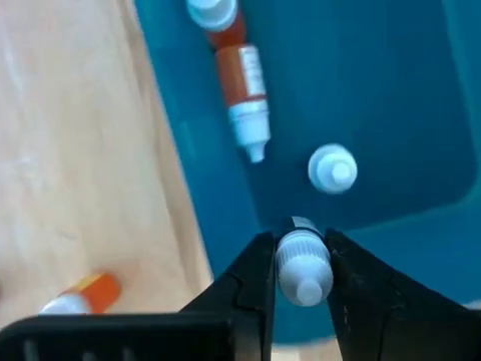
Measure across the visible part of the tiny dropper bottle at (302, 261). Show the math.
Physical size ≈ 1.4 cm
Edges: (276, 261), (330, 261)
Size in the image = 330 - 276 = 54 px
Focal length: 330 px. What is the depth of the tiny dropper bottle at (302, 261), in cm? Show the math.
Depth = focal length * physical size / size in the image = 330 * 1.4 / 54 = 8.6 cm
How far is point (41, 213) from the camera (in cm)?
16.0
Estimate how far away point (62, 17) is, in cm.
15.0
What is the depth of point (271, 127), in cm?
15.0
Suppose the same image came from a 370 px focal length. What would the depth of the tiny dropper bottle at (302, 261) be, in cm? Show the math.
Depth = focal length * physical size / size in the image = 370 * 1.4 / 54 = 9.6 cm
